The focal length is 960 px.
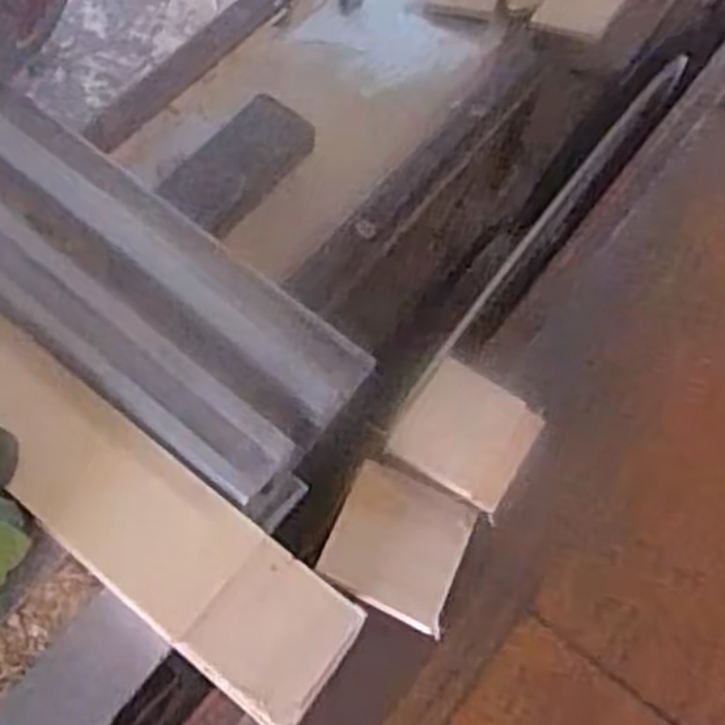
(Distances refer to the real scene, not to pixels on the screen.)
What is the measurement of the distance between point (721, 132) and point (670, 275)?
0.325 feet

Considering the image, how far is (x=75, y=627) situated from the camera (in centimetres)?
37.0

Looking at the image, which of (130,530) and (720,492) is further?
(720,492)

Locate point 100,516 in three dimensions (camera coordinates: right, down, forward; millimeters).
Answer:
(-97, 56, 345)

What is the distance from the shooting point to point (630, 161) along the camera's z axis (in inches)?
21.04

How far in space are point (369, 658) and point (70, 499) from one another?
134 mm

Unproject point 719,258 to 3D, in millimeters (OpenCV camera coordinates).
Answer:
(177, -55, 524)

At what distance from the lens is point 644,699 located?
0.407 metres

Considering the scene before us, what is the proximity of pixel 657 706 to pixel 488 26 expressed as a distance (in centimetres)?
50.0

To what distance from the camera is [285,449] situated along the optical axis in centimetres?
36.5

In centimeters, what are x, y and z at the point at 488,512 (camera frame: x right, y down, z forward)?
(4.9, 6.0, 41.0)

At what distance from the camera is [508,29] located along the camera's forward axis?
724mm

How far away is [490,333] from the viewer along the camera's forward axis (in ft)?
1.581

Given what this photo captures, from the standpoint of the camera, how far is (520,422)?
1.404 ft

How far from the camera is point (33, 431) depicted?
0.350 meters

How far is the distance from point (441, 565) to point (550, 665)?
56mm

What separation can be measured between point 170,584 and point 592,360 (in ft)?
0.784

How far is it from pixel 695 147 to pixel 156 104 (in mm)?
336

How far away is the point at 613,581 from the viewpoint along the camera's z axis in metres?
0.426
